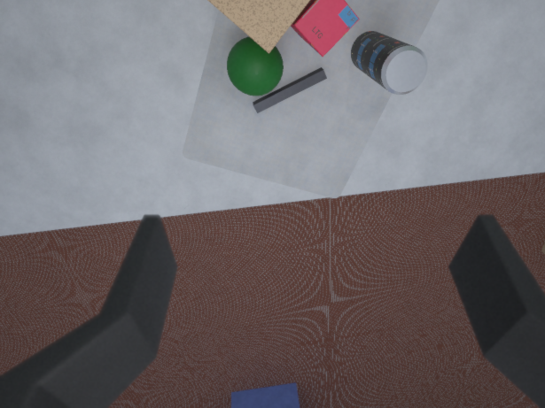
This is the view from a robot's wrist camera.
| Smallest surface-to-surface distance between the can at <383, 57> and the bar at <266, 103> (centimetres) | 4.2 |
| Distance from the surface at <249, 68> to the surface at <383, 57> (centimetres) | 15.6 |
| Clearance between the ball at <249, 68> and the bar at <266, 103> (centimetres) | 1.7 |
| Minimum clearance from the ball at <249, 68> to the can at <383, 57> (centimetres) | 9.9 |
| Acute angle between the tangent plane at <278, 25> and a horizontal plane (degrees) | 0 |
